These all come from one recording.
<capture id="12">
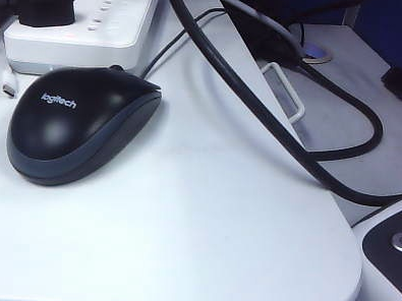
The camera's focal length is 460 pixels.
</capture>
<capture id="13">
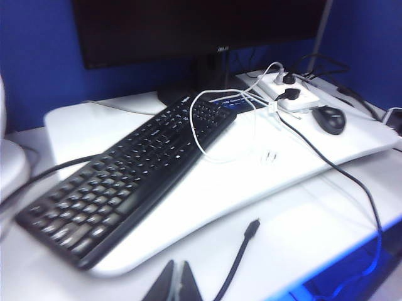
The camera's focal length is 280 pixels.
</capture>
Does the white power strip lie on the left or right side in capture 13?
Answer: right
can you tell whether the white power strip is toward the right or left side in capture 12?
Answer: left
